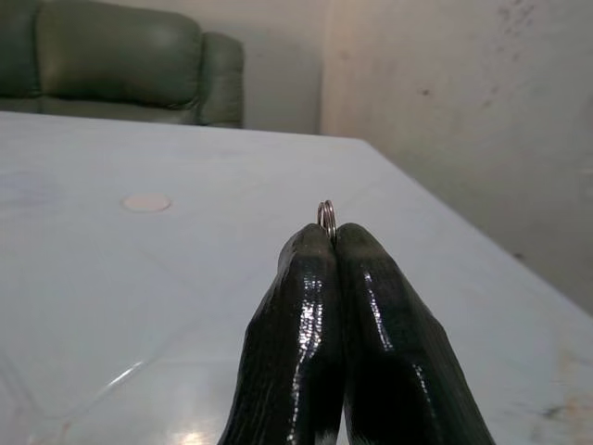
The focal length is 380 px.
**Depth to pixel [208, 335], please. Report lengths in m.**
0.232 m

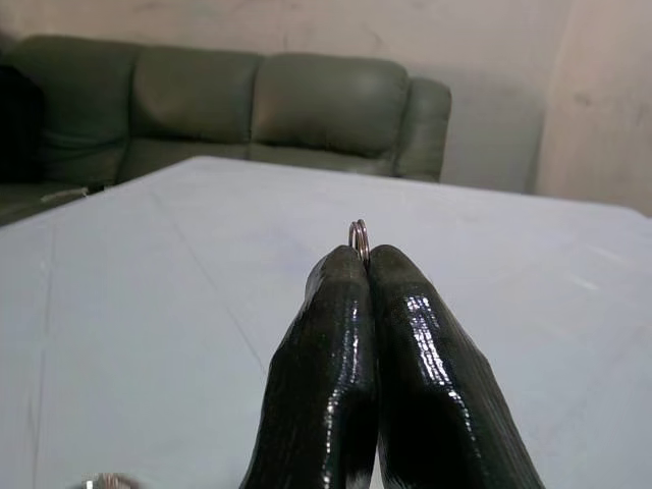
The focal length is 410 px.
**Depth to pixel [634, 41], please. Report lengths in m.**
0.977 m

